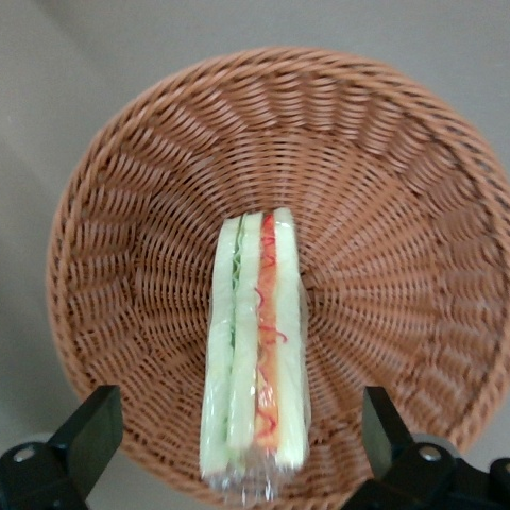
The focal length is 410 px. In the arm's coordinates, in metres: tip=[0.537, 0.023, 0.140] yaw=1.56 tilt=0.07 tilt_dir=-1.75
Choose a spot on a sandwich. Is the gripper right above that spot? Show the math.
Sandwich: pixel (254, 352)
Spot straight below the gripper: (257, 350)
Error right in the image ≈ -0.001 m
Error up in the image ≈ -0.002 m
Image right, in the arm's axes = (cos(yaw), sin(yaw)) = (cos(1.56), sin(1.56)) = (0.011, 1.000)
Image up, in the arm's axes = (-sin(yaw), cos(yaw)) = (-1.000, 0.011)
Move = error right * image right + error up * image up = -0.001 * (0.011, 1.000) + (-0.002) * (-1.000, 0.011) = (0.002, -0.001) m
Target = tip + move = (0.537, 0.023) + (0.002, -0.001) = (0.539, 0.022) m
Length of the move = sqrt(0.002^2 + (-0.001)^2) = 0.002 m
Lined up (within 0.02 m)? 0.002 < 0.02, so yes
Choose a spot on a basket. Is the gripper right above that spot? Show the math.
Basket: pixel (411, 213)
Spot straight below the gripper: (257, 350)
Error right in the image ≈ 0.095 m
Error up in the image ≈ 0.065 m
Image right, in the arm's axes = (cos(yaw), sin(yaw)) = (cos(1.56), sin(1.56)) = (0.011, 1.000)
Image up, in the arm's axes = (-sin(yaw), cos(yaw)) = (-1.000, 0.011)
Move = error right * image right + error up * image up = 0.095 * (0.011, 1.000) + 0.065 * (-1.000, 0.011) = (-0.064, 0.096) m
Target = tip + move = (0.537, 0.023) + (-0.064, 0.096) = (0.473, 0.119) m
Length of the move = sqrt((-0.064)^2 + 0.096^2) = 0.115 m
Lined up (within 0.02 m)? 0.115 >= 0.02, so no
